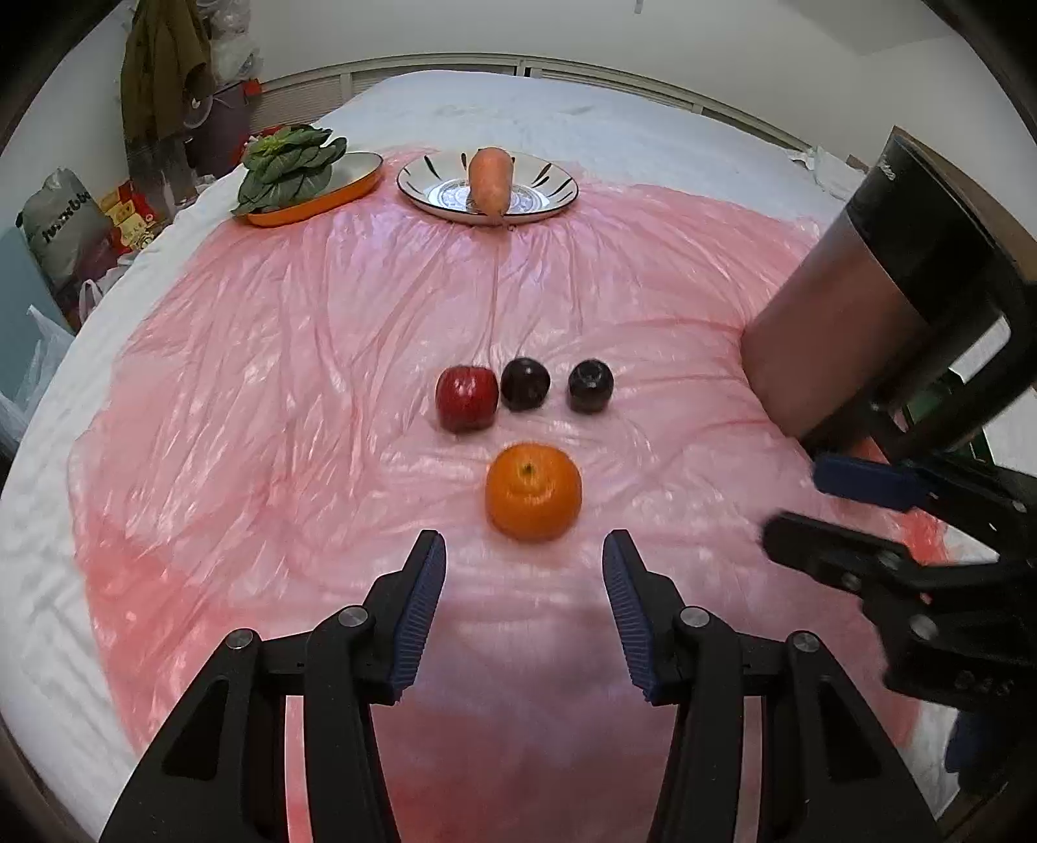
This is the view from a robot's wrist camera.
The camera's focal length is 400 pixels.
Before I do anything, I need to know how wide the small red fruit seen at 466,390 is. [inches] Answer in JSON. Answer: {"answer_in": 1.3}
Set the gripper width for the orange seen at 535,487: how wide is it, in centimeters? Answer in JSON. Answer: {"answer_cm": 4.2}
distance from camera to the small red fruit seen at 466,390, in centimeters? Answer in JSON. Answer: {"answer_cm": 19.8}
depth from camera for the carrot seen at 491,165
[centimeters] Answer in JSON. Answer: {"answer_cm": 32.7}
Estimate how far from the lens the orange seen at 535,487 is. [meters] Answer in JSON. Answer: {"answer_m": 0.165}
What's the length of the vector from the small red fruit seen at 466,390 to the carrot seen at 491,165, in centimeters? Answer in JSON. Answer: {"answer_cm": 27.8}
